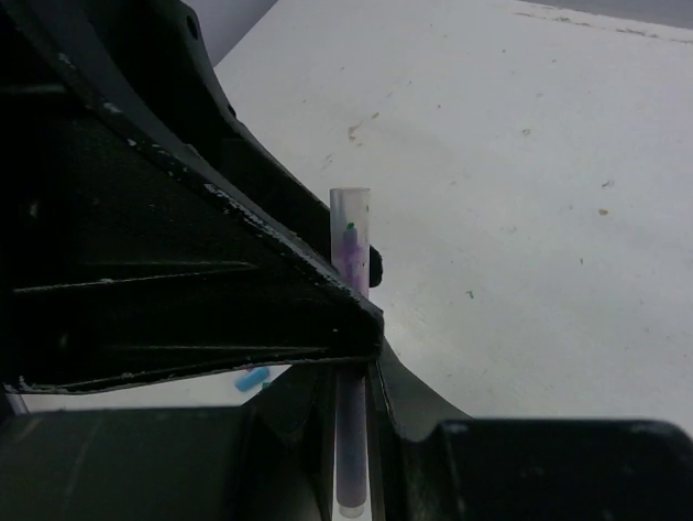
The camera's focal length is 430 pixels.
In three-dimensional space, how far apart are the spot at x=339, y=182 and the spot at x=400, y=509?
My estimate is 42 centimeters.
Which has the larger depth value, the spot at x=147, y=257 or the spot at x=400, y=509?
The spot at x=147, y=257 is further away.
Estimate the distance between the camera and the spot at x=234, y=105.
I'd say 59 centimeters.
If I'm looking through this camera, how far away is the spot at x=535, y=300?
The depth is 33 centimeters.
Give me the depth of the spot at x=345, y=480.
Looks like 13 centimeters.
